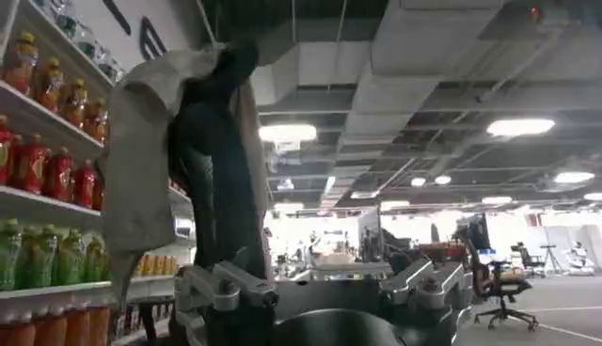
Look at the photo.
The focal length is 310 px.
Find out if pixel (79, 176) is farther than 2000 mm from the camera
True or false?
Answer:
false
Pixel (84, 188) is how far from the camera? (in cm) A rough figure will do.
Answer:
100 cm
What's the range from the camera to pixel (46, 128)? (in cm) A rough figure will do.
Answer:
88 cm
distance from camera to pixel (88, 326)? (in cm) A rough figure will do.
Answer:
96 cm
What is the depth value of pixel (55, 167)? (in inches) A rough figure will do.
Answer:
35 in
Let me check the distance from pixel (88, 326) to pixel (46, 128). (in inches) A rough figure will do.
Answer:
25 in
